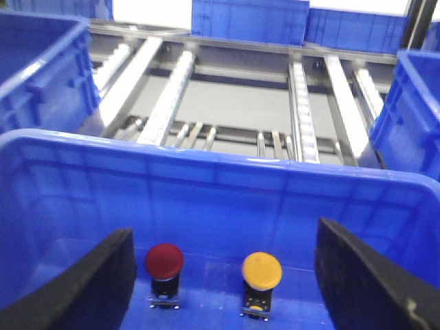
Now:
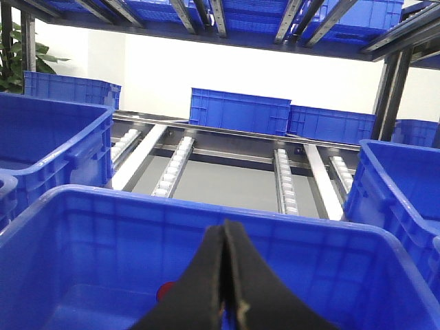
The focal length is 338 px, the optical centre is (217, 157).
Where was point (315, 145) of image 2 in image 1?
[338, 58]
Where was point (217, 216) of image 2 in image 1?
[214, 167]
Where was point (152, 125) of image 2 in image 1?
[145, 40]
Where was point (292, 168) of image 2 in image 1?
[310, 86]
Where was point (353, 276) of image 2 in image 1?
[384, 231]
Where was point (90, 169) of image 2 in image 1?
[68, 99]
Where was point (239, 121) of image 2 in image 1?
[249, 30]
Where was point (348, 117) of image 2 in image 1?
[375, 21]
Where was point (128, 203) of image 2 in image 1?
[100, 152]
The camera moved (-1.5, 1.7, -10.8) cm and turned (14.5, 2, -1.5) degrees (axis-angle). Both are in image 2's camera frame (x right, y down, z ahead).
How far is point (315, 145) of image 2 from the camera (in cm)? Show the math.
Same point in image 1: (338, 58)
Lens distortion: small
Without the rotation = (338, 58) rotated by (-14.5, -2, 1.5) degrees = (322, 150)
Shift in x = 322 - 315 = 7 px, too small to triangulate
Estimated depth ≈ 110.0 cm
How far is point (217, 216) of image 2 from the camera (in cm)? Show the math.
Same point in image 1: (214, 167)
Lens distortion: small
Without the rotation = (214, 167) rotated by (-14.5, -2, 1.5) degrees = (200, 255)
Shift in y = 255 - 216 = 39 px
Pixels from centre = 255 - 157 = 98 px
Depth = (focal length · move down - pixels from centre · move ahead) / shift = (338 · 1.7 - 98 · (-10.8)) / 39 = (574.6 - (-1058.4)) / 39 = 1633 / 39 = 41.9 cm
